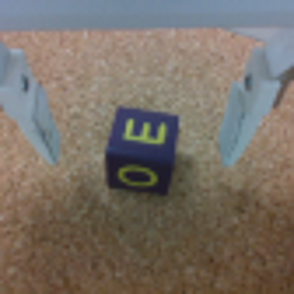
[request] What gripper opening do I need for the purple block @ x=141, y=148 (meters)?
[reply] roughly 0.032 meters
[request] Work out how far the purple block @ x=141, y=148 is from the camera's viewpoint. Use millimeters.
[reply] roughly 190 millimeters
